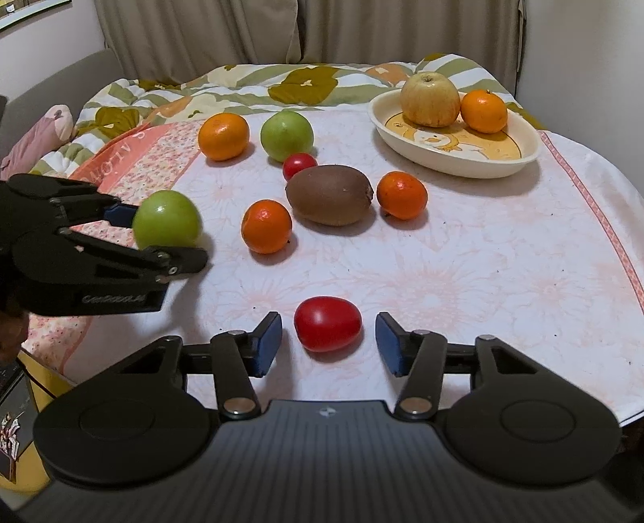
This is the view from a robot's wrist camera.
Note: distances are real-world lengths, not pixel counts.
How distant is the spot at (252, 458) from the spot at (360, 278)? A string stretched from the spot at (360, 278) to the spot at (252, 458) would measure 15.7 centimetres.
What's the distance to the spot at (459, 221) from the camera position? The z-distance from the camera to the spot at (459, 221) is 22.3 centimetres.
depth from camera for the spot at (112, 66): The estimated depth of the spot at (112, 66) from the camera is 112.2 centimetres.
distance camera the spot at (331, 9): In this image, the depth of the spot at (331, 9) is roughly 103.8 centimetres.
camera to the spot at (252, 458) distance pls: The distance from the camera to the spot at (252, 458) is 4.2 centimetres.
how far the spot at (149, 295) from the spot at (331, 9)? distance from the spot at (149, 295) to the spot at (331, 9) is roughly 142.1 centimetres
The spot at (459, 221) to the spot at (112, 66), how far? Straight-line distance, the spot at (459, 221) to the spot at (112, 66): 186.4 centimetres.
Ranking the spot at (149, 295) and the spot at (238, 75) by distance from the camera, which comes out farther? Comparing how far the spot at (149, 295) and the spot at (238, 75) are from the camera, the farther is the spot at (238, 75).
